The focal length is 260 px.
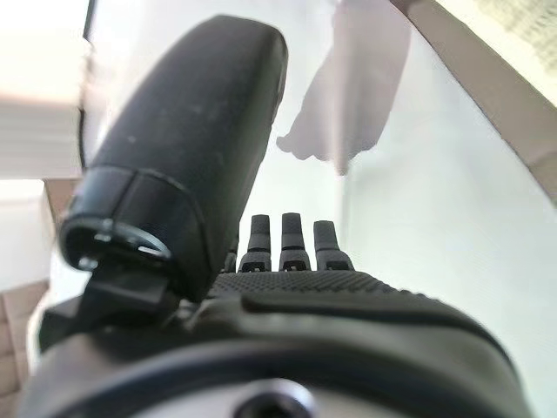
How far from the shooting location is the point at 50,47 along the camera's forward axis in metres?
2.354

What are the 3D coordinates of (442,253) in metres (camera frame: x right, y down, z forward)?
(0.164, 0.041, 0.234)

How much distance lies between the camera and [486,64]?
13.68 inches

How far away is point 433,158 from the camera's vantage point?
266mm

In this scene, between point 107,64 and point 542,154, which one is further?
point 107,64

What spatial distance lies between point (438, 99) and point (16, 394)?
2229 millimetres

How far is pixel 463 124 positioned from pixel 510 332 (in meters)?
0.203

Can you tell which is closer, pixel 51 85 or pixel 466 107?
pixel 466 107

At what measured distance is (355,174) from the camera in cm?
27.5

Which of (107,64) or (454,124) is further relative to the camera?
(107,64)

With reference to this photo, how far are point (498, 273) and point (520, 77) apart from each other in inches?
11.08

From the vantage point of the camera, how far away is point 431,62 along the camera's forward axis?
0.321m

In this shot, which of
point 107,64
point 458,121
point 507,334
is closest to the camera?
point 507,334

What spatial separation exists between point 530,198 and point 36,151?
11.568 feet

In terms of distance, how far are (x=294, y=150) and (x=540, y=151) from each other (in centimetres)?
29.7

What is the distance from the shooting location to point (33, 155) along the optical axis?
8.670ft

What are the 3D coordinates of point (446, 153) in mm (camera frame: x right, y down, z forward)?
(191, -54, 266)

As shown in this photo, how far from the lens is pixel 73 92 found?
2.731 metres

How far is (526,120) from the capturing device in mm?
321

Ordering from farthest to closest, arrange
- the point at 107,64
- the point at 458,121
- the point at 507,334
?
the point at 107,64 → the point at 458,121 → the point at 507,334

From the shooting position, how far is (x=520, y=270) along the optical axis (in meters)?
0.220

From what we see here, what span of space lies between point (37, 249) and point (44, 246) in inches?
2.16

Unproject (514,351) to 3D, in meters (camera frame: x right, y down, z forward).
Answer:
(0.200, 0.113, 0.201)
